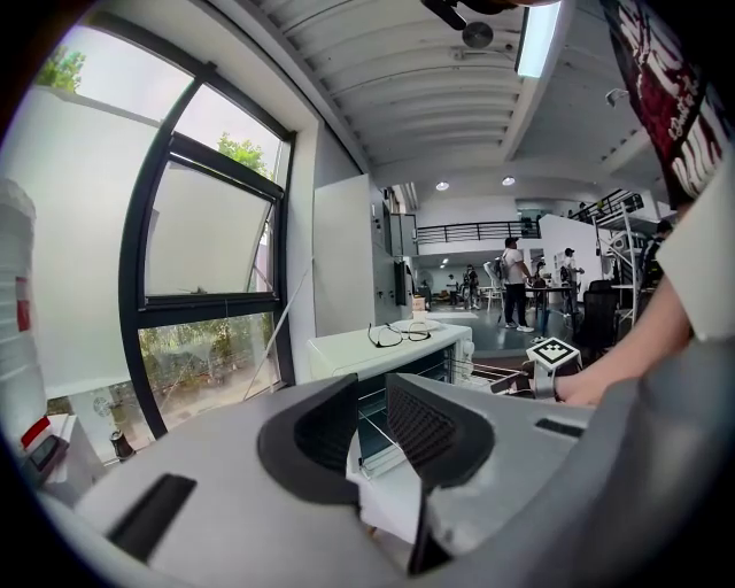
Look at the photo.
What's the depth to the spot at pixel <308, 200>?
111.8 centimetres
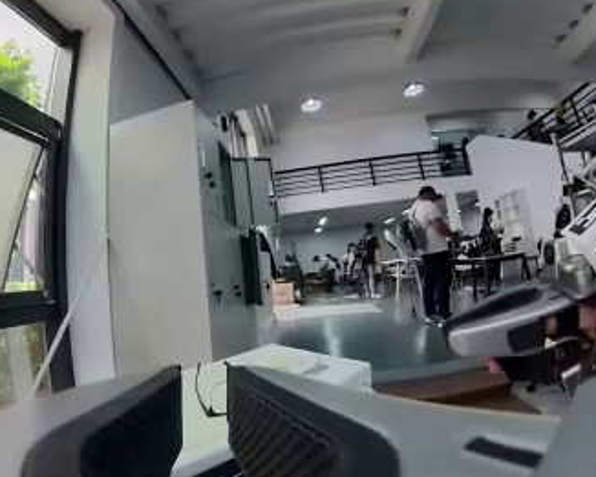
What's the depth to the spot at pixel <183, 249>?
89.7 centimetres
